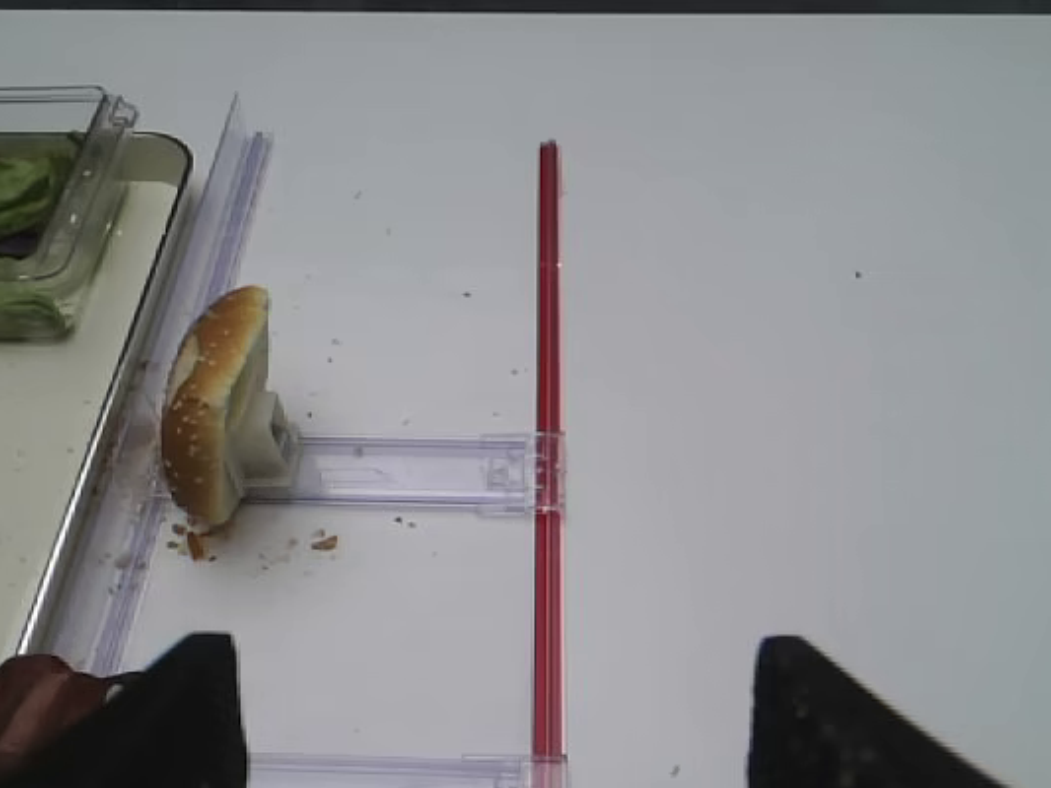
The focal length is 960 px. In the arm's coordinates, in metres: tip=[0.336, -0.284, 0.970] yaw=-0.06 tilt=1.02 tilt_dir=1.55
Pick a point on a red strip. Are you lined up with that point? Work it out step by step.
Red strip: pixel (547, 635)
Going straight down, the gripper lands: below the picture
Offset right in the picture ≈ 0.007 m
Offset up in the picture ≈ 0.115 m
Picture right, in the arm's axes = (cos(yaw), sin(yaw)) = (cos(-0.06), sin(-0.06)) = (0.998, -0.060)
Picture up, in the arm's axes = (-sin(yaw), cos(yaw)) = (0.060, 0.998)
Move = offset right * picture right + offset up * picture up = 0.007 * (0.998, -0.060) + 0.115 * (0.060, 0.998) = (0.014, 0.114) m
Target = tip + move = (0.336, -0.284) + (0.014, 0.114) = (0.350, -0.170) m
Distance to move = sqrt(0.014^2 + 0.114^2) = 0.115 m
Lined up (within 0.02 m)? 0.115 >= 0.02, so no
